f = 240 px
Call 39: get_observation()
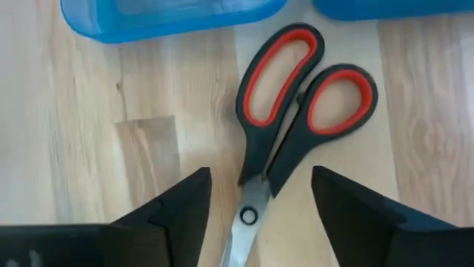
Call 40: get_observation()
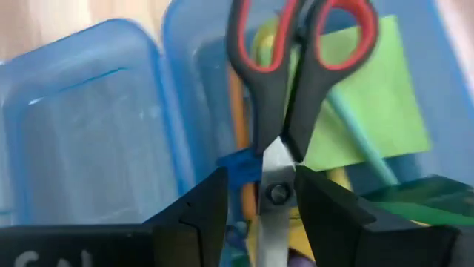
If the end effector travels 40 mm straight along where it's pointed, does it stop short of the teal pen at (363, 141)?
No.
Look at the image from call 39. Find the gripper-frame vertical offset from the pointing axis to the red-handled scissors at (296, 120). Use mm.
Up: 15 mm.
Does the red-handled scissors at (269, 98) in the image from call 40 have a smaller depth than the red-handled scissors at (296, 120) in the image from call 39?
Yes.
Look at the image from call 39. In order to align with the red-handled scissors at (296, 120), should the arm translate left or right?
Right.
